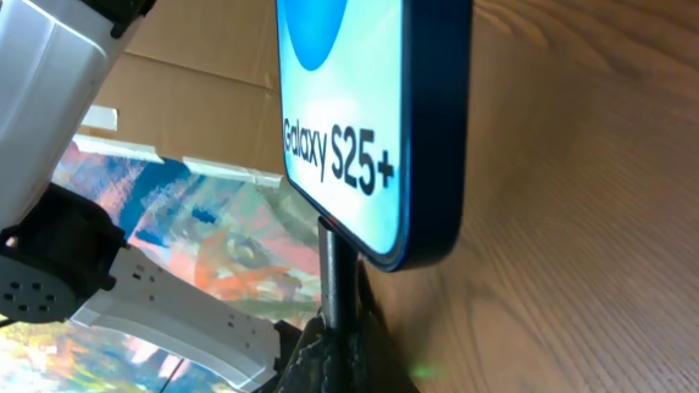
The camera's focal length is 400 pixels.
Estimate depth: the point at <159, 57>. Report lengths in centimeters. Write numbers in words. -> Seventy-eight centimetres.
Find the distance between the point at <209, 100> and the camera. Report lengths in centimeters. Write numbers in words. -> Eighty-three centimetres.
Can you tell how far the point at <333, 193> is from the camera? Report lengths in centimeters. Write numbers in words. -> Seven centimetres.
